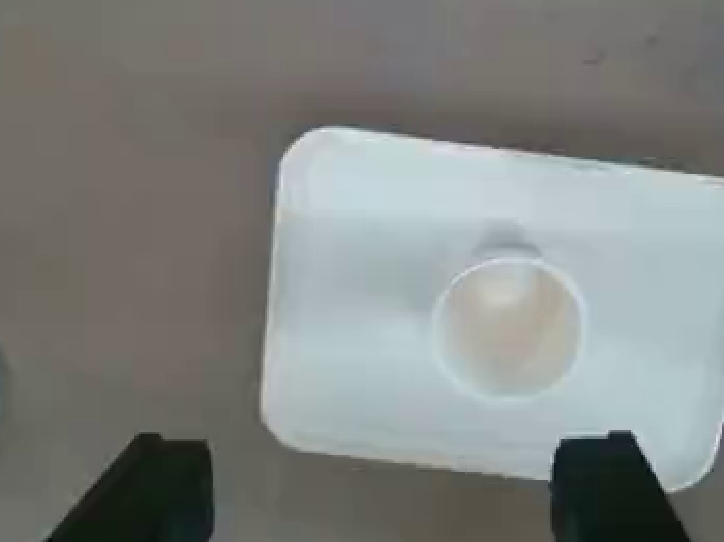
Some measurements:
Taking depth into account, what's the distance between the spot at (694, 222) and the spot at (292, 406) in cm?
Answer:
28.7 centimetres
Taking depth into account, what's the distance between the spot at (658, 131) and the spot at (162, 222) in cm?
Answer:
31.8 centimetres
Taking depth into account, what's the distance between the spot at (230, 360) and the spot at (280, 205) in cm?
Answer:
11.5 centimetres
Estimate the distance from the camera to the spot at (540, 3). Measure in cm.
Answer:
45.5 centimetres
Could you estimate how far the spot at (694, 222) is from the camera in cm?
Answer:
48.2 centimetres
